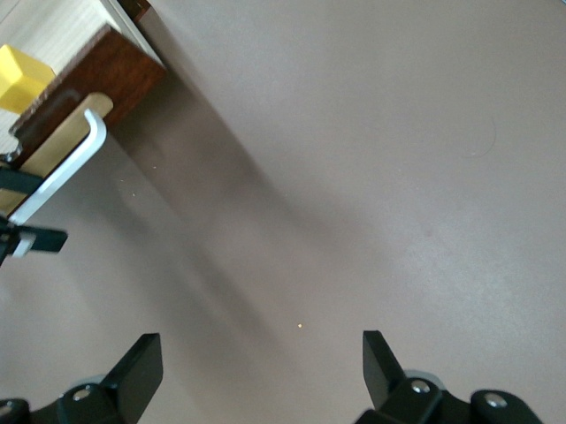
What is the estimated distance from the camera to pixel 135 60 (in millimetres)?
369

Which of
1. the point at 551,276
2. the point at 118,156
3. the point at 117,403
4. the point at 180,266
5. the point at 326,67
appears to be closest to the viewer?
the point at 117,403

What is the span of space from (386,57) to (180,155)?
0.31 m

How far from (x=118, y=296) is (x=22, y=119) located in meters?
0.29

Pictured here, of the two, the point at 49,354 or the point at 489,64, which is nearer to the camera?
the point at 489,64

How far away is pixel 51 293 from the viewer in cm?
55.6

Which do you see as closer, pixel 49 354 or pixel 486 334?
pixel 486 334

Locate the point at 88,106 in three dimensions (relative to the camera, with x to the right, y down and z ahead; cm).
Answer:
(-20.7, -11.3, 35.9)

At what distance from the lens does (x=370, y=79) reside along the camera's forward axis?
438 mm

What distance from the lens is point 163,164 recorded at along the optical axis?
20.14 inches

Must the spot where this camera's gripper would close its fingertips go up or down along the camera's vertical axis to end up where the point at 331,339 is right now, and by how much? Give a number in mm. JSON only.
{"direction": "down", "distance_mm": 102}

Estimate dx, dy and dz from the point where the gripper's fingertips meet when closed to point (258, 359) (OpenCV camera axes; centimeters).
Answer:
(-2.5, 13.9, 29.7)

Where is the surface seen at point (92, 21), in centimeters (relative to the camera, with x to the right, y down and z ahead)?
(-24.2, -24.1, 42.6)

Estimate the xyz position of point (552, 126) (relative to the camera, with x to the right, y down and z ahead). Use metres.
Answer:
(0.302, -0.098, 0.384)

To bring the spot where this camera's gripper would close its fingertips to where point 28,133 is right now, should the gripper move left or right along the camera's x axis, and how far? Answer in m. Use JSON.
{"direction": "left", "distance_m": 0.246}

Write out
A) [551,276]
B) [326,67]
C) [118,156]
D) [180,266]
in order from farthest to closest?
[118,156], [180,266], [326,67], [551,276]

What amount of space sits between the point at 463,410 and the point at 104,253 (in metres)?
0.55

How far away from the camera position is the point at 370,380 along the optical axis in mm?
136

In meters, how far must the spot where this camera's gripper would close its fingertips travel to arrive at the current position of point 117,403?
0.07

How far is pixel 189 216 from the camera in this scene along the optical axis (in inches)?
19.55

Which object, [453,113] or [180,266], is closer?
[453,113]

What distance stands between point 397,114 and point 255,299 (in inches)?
11.99

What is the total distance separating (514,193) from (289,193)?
26.7cm

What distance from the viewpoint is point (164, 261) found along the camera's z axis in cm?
50.5

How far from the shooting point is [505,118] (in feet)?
1.30

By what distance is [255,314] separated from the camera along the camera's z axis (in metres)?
0.47

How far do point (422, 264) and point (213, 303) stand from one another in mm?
283
